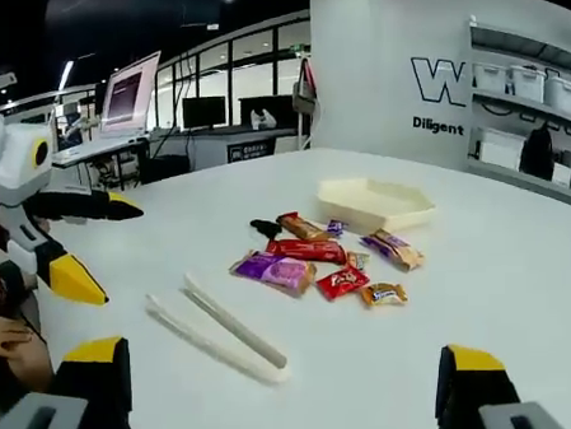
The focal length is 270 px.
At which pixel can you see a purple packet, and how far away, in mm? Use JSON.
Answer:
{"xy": [274, 271], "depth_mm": 257}

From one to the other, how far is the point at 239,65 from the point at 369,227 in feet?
14.46

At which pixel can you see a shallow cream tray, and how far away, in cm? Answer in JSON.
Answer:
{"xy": [375, 204], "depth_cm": 46.9}

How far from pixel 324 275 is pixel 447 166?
2574mm

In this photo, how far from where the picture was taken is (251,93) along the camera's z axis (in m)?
3.92

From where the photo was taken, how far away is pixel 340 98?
8.391 ft

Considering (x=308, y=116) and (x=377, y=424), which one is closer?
(x=377, y=424)

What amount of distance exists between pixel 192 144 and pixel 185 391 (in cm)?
257.5

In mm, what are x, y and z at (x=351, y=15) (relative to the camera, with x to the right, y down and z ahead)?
(686, -2034, 2126)

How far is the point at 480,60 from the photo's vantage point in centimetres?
161.0

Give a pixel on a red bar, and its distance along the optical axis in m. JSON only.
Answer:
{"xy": [303, 248], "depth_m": 0.299}

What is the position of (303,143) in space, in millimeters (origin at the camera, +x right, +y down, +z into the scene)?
(193, -762, 2795)

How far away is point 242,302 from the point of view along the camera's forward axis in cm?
23.4

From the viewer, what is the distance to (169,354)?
17.0 centimetres

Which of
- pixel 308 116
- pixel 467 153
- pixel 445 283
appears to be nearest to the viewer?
pixel 445 283

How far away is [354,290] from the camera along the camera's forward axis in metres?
0.25

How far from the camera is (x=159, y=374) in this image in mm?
150

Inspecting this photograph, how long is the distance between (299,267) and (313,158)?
74.1 cm

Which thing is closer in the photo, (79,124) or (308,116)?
(308,116)

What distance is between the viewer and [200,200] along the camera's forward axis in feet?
1.68

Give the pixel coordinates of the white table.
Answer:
(518, 287)
